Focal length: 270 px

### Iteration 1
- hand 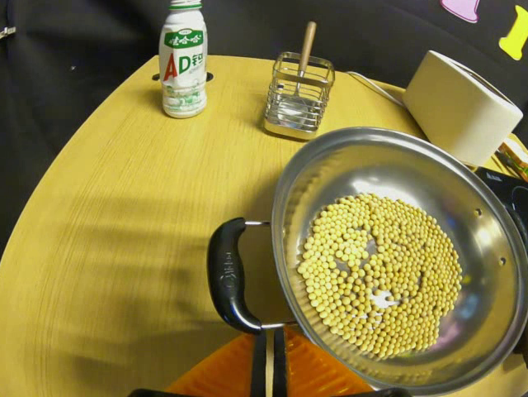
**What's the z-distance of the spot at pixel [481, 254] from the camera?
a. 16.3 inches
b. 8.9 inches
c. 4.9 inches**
b

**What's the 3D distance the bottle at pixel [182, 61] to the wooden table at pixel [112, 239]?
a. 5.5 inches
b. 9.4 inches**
b

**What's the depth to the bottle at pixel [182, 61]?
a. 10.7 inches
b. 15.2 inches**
a


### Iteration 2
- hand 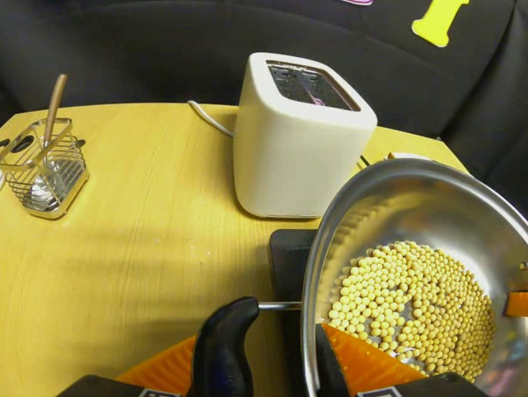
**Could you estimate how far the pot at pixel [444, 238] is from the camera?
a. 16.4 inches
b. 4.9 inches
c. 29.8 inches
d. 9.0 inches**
d

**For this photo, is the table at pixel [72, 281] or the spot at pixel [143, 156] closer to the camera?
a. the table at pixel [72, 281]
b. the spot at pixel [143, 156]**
a

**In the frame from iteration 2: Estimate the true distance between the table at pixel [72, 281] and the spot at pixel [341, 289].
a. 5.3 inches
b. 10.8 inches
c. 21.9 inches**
b

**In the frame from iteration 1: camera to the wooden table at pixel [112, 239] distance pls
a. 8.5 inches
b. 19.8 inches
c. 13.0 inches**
a


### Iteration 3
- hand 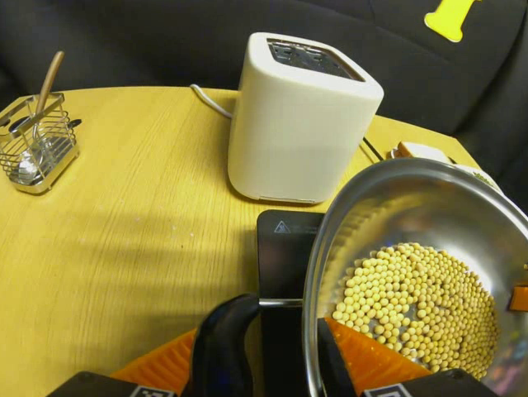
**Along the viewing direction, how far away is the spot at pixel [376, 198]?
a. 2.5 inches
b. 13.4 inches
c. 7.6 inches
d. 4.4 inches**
c

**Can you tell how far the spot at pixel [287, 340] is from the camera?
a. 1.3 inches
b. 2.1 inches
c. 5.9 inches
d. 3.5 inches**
c

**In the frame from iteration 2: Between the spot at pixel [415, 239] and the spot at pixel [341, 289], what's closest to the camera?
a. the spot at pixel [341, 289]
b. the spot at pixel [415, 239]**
a

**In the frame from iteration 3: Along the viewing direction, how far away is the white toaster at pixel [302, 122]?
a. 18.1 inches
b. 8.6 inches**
b

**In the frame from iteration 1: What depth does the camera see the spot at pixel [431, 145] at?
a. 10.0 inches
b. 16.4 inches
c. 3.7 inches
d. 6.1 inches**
a

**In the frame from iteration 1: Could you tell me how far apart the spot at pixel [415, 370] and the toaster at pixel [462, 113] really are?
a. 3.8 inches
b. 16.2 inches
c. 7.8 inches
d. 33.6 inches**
b

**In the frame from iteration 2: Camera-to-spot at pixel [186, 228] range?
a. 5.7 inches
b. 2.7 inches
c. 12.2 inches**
c

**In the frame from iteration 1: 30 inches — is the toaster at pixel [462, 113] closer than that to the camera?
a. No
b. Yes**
b

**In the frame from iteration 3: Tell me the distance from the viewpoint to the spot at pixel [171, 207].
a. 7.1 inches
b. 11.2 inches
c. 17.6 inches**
b

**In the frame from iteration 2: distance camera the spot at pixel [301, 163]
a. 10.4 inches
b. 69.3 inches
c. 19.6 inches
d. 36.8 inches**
a

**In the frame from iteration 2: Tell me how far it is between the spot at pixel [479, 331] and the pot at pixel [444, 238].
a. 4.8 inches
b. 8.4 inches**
a

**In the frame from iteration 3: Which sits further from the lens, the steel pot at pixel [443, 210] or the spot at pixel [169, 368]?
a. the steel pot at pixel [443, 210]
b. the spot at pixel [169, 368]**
a

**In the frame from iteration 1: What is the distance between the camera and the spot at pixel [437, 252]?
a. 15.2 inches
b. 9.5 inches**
b

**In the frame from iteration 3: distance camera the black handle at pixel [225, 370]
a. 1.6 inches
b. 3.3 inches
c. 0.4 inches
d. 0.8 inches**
b

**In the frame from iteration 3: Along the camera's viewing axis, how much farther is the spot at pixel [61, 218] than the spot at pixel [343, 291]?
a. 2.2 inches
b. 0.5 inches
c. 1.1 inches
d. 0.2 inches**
a

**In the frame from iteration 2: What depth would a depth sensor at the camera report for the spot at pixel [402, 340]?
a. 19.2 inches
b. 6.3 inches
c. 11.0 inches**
b

